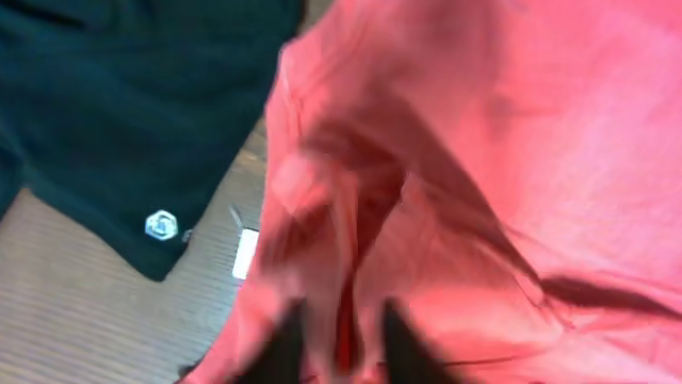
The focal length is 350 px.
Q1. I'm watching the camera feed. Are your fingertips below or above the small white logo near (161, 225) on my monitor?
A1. below

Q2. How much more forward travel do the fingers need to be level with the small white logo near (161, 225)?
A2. approximately 4.4 inches

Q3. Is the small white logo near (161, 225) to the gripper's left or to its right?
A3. left

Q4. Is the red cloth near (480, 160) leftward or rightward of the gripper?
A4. right

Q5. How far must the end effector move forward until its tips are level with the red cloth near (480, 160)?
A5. approximately 4.7 inches

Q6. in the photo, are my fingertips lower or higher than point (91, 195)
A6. lower

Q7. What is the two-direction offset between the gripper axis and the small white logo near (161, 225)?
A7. left 4.4 inches; down 1.6 inches

